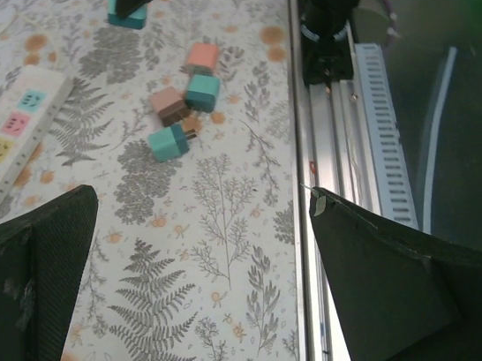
The distance between the lens and the pink-brown cube plug located at (203, 58) is 20.0 in.
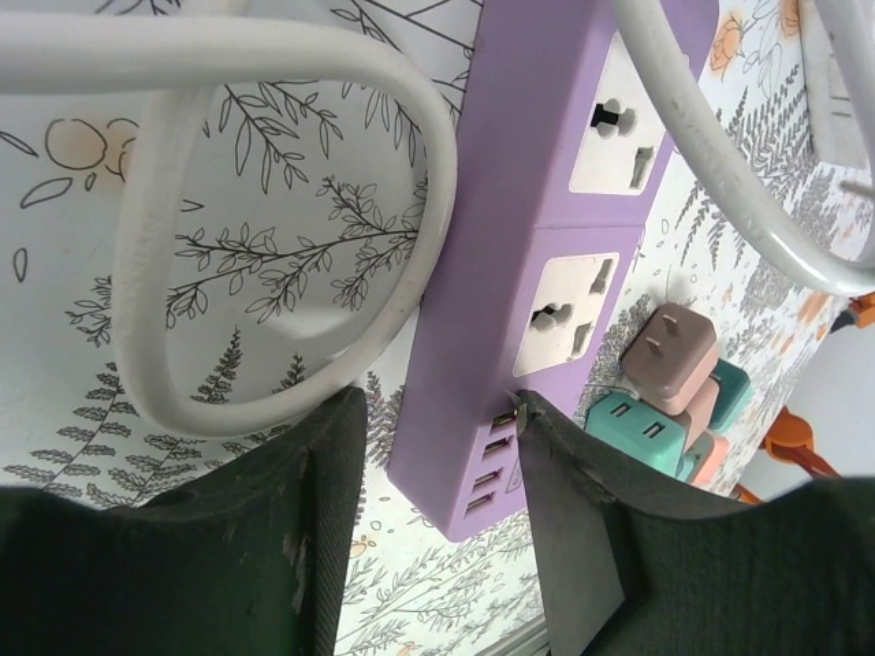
The distance between the lens and the purple socket strip located at (542, 51) is 4.3 in.
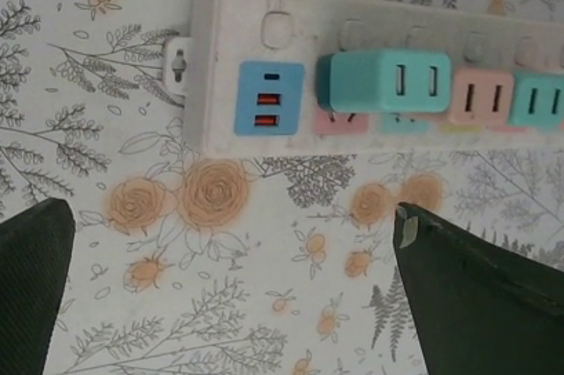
The distance between the lens and the white power strip located at (242, 24) is 9.1 in.
